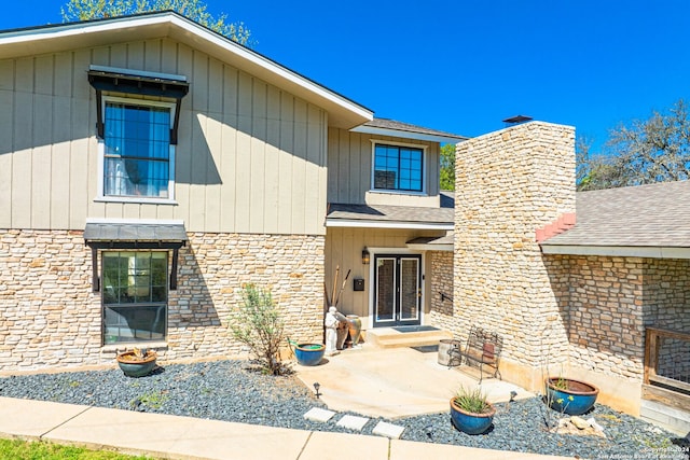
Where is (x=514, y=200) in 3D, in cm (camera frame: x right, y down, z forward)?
(361, -62, 920)

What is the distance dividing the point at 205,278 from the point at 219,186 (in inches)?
82.8

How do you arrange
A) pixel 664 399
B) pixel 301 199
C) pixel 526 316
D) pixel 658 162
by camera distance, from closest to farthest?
1. pixel 664 399
2. pixel 526 316
3. pixel 301 199
4. pixel 658 162

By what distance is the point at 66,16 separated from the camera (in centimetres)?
2133

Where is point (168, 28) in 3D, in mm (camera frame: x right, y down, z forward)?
(-3739, -4277, 9172)

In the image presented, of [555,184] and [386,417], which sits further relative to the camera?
[555,184]

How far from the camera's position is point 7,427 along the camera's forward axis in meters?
6.05

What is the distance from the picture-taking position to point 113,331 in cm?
928

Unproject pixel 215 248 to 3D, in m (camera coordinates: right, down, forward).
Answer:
(-2.96, 0.42, 9.85)

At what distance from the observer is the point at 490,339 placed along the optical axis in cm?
965

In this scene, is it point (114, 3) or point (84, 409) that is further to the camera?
point (114, 3)

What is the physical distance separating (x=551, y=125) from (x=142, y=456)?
912 centimetres

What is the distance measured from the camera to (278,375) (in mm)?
9086

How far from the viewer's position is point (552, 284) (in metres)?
8.77

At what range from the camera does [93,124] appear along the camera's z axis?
9.03m

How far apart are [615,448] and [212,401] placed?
632 cm

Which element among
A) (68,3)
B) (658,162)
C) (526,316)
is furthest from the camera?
(658,162)

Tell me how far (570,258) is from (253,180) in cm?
712

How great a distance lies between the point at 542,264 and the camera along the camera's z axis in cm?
870

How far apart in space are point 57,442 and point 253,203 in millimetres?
5862

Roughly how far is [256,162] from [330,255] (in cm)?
350

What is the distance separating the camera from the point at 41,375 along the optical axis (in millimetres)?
8570

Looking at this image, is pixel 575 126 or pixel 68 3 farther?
pixel 68 3
